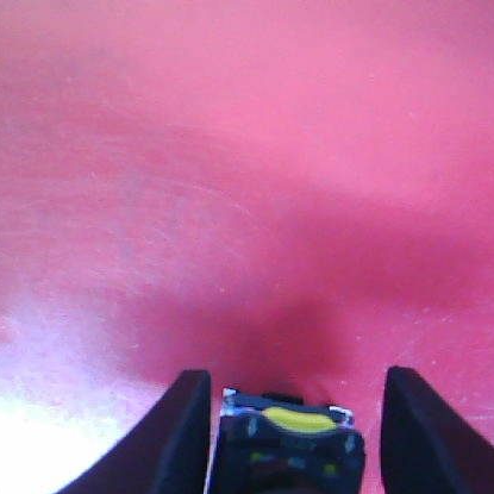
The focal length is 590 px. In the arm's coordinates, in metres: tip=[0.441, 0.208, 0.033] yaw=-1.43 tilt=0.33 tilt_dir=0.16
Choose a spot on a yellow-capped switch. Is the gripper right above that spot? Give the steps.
Yellow-capped switch: at (289, 475)
Going straight down, the gripper lands at: (296, 415)
Error right in the image ≈ -0.002 m
Error up in the image ≈ -0.007 m
Image right, in the arm's axes = (cos(yaw), sin(yaw)) = (cos(-1.43), sin(-1.43)) = (0.140, -0.990)
Image up, in the arm's axes = (-sin(yaw), cos(yaw)) = (0.990, 0.140)
Move = error right * image right + error up * image up = -0.002 * (0.140, -0.990) + (-0.007) * (0.990, 0.140) = (-0.007, 0.001) m
Goal = tip + move = (0.441, 0.208) + (-0.007, 0.001) = (0.434, 0.209) m
Distance to move = sqrt((-0.007)^2 + 0.001^2) = 0.007 m
Lined up (within 0.02 m)? 0.007 < 0.02, so yes
